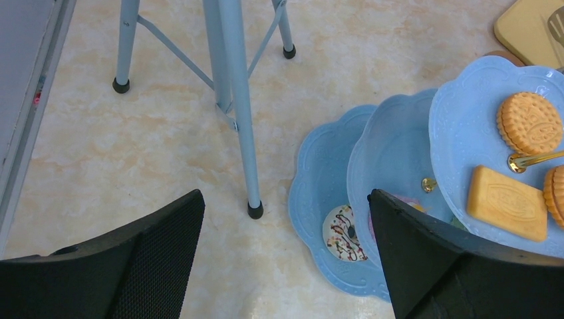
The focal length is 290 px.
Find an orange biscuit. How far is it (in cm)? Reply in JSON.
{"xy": [529, 122], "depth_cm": 20.1}
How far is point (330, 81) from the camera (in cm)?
44.4
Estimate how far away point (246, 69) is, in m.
0.21
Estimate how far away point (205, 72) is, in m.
0.42
